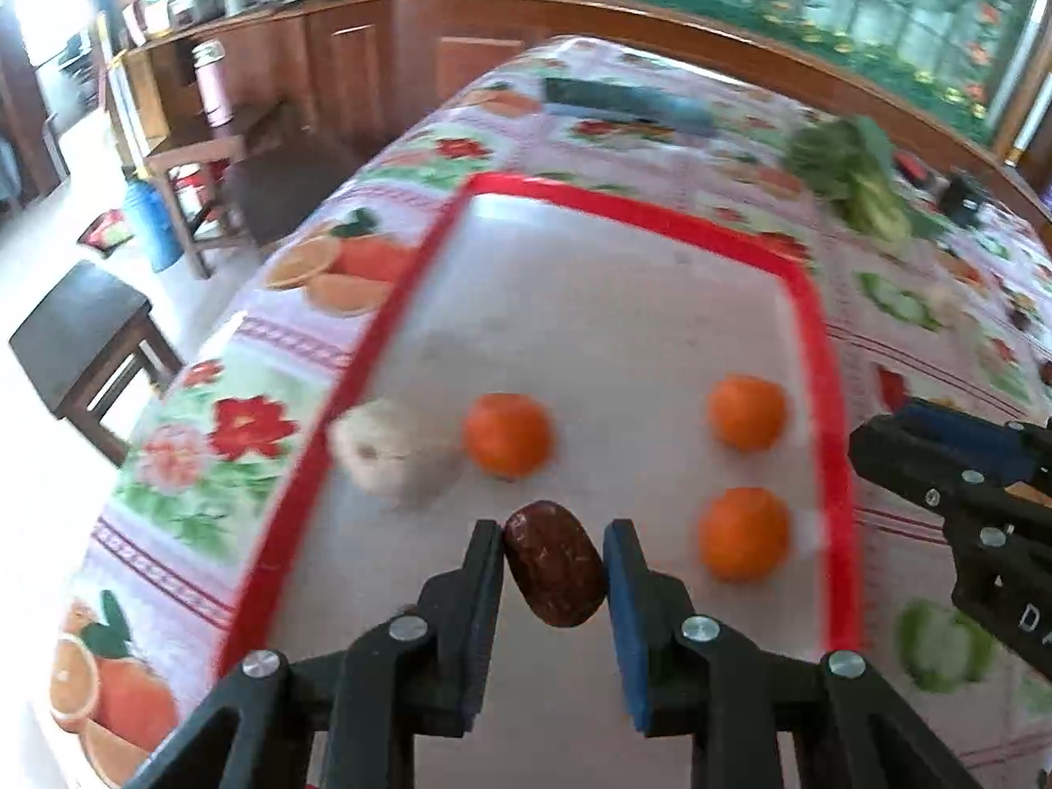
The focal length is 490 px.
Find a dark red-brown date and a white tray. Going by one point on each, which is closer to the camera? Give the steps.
Dark red-brown date: at (555, 564), depth ≈ 11.2 cm
White tray: at (611, 310), depth ≈ 24.7 cm
Depths: 11.2 < 24.7
Closer to the camera: dark red-brown date
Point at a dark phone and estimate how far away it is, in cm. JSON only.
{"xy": [622, 100], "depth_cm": 39.6}
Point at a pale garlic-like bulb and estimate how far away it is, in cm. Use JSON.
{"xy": [394, 452], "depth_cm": 15.4}
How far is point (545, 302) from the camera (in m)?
0.244
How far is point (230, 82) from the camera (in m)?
0.980
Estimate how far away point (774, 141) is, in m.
0.422
